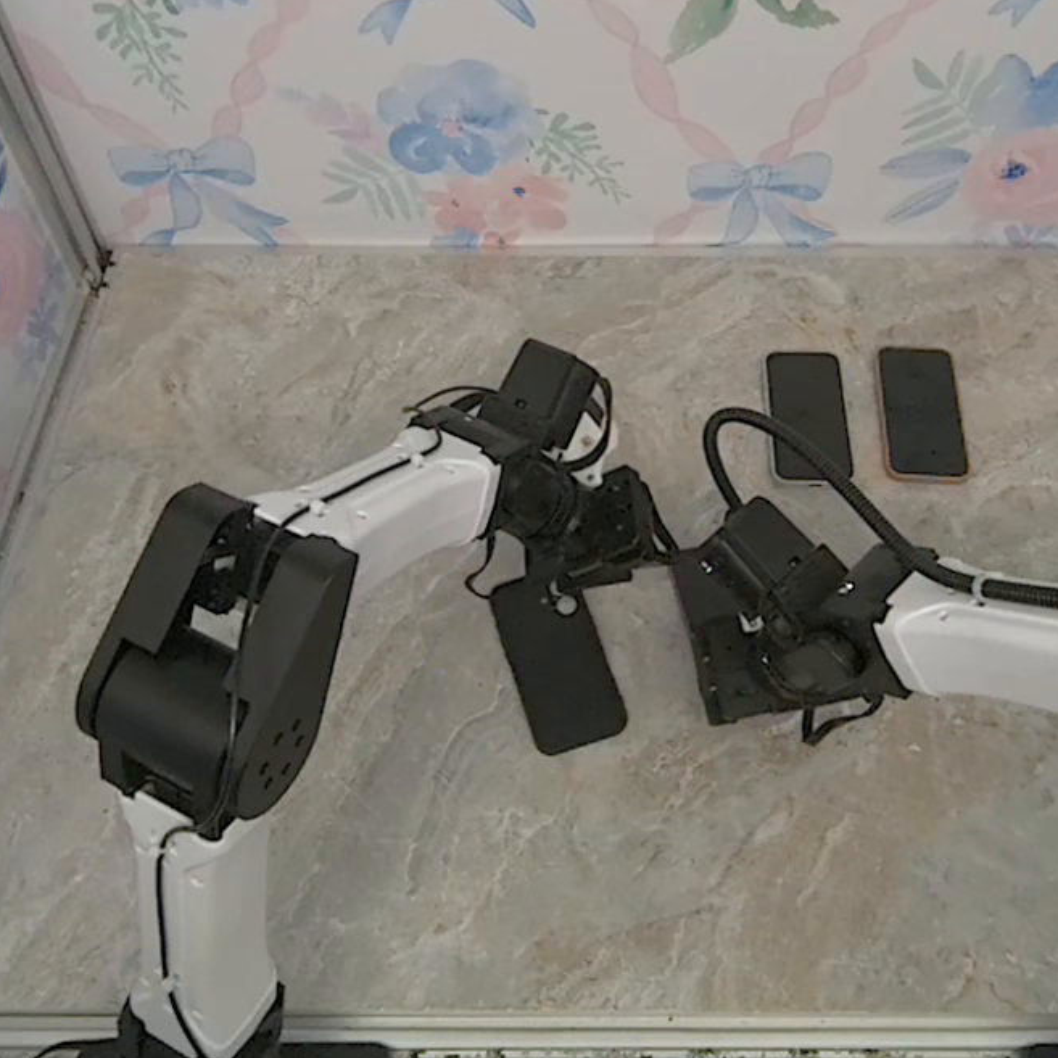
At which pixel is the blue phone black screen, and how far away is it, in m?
(809, 409), 1.103 m
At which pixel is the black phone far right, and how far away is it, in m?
(923, 437), 1.086 m
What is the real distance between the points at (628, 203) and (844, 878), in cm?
67.0
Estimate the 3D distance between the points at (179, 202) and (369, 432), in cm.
34.1
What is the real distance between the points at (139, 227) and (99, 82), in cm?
18.0
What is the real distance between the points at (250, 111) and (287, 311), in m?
0.195
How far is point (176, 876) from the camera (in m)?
0.566
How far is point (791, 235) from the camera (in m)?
1.264
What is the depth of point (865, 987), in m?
0.807
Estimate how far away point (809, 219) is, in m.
1.248
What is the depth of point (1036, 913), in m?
0.840
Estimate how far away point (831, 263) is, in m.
1.234
